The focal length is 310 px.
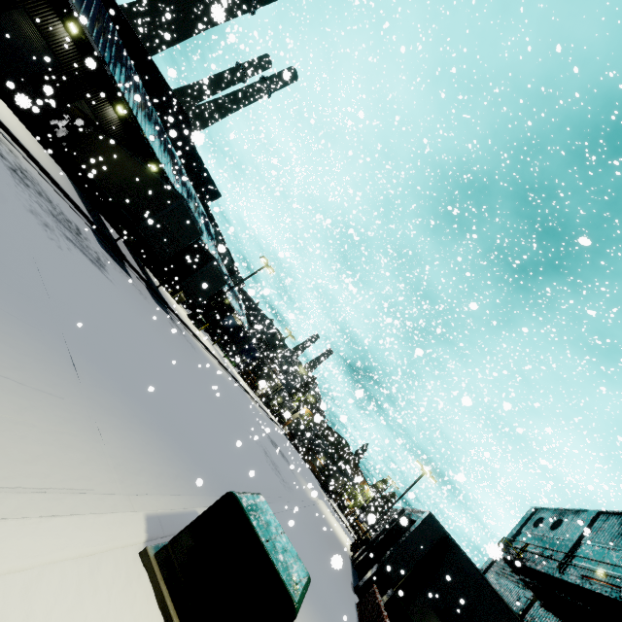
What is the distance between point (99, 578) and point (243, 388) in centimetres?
3779

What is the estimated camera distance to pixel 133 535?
3314 mm

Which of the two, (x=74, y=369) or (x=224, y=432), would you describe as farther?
(x=224, y=432)

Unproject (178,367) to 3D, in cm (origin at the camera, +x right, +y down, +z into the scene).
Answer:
(-541, 232, 1267)

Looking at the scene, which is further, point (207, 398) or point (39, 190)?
point (207, 398)

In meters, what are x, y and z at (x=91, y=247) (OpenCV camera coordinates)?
(-9.01, -2.62, 12.79)

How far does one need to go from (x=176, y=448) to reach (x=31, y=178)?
11.4 metres

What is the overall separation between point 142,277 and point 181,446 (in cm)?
1536

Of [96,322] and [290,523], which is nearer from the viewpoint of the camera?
[96,322]

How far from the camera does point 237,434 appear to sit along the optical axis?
1490 centimetres

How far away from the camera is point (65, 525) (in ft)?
8.65

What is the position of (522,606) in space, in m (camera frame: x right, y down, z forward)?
(12.96, 18.14, 19.06)

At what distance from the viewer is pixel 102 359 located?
6.42 m

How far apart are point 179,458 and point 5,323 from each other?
4.08 metres

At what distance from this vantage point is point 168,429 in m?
7.23

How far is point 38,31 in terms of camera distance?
64.4 feet

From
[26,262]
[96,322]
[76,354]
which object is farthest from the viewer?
[96,322]

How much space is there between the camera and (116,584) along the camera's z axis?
2748mm

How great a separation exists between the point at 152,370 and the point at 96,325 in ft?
7.31

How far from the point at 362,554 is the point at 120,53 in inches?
1476

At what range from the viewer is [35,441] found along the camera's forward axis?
11.0ft

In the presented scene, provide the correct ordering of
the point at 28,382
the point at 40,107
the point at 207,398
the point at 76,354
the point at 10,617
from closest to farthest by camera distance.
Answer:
1. the point at 10,617
2. the point at 28,382
3. the point at 76,354
4. the point at 207,398
5. the point at 40,107

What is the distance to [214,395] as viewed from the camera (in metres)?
16.4
